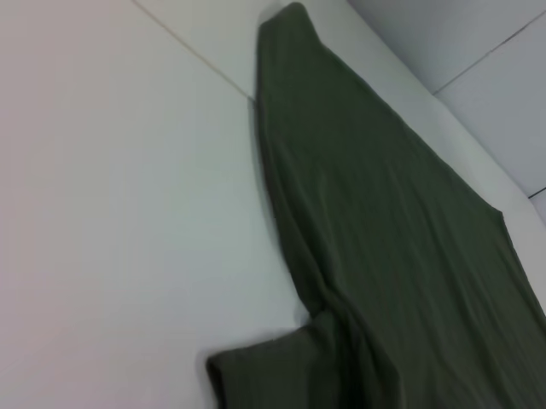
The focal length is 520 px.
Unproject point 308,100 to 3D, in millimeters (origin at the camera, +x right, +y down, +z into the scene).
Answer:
(37, -97, 468)

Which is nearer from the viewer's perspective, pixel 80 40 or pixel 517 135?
pixel 80 40

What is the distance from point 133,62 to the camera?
300 millimetres

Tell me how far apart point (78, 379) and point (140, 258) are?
6.0 centimetres

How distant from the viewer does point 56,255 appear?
188mm

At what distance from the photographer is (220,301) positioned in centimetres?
23.9

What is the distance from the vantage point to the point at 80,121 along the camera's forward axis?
0.238 meters

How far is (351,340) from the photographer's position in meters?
0.283

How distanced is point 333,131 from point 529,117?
2.557 ft

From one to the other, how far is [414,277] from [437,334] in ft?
0.168

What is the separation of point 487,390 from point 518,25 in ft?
2.541

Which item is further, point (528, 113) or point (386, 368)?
point (528, 113)

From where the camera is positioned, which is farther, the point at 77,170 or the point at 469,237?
the point at 469,237

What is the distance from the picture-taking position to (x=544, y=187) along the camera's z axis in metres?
1.203

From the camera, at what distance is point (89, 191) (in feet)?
0.714

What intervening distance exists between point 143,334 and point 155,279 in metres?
0.027

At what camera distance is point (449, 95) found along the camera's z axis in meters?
1.039

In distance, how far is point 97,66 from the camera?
0.891ft

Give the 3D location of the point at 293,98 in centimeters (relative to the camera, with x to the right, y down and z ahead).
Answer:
(2.3, -9.4, 44.6)

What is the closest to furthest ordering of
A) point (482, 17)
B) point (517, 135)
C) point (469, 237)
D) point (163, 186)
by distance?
point (163, 186) < point (469, 237) < point (482, 17) < point (517, 135)

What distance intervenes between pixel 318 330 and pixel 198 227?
3.30 inches

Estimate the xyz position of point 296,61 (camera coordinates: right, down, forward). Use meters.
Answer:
(0.028, -0.139, 0.495)

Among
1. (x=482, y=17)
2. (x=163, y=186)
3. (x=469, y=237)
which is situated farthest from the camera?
(x=482, y=17)
